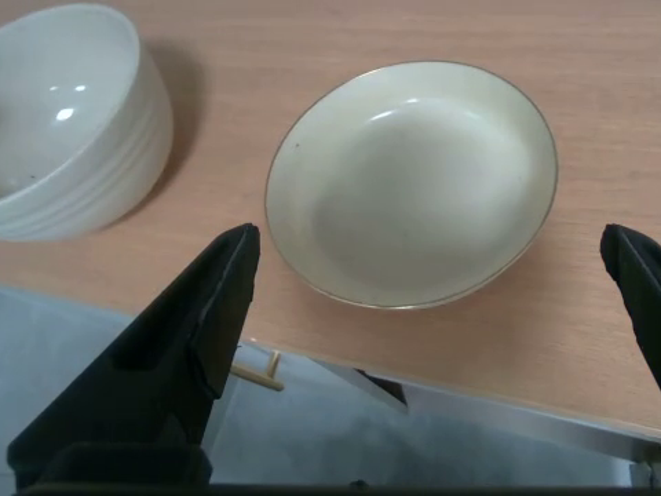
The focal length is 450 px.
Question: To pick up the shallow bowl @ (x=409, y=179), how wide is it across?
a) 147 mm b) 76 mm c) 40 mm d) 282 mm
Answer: a

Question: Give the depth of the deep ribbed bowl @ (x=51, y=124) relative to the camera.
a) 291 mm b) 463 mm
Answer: a

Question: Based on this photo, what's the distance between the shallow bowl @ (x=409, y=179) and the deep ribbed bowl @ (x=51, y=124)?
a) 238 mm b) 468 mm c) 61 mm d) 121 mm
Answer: a

